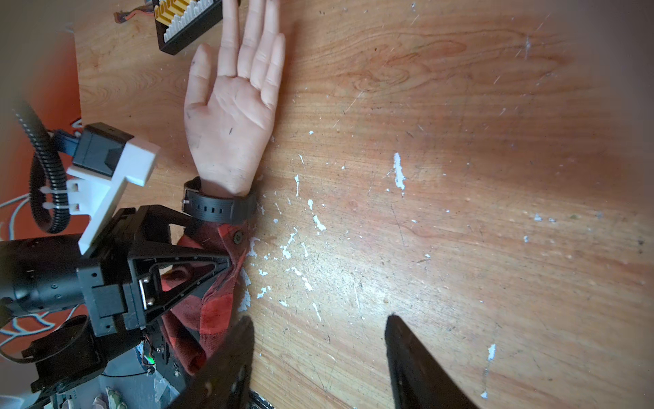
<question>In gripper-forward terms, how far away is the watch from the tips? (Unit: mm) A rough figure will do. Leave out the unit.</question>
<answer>129</answer>
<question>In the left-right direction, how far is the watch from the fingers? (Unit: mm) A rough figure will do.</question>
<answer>left 111</answer>
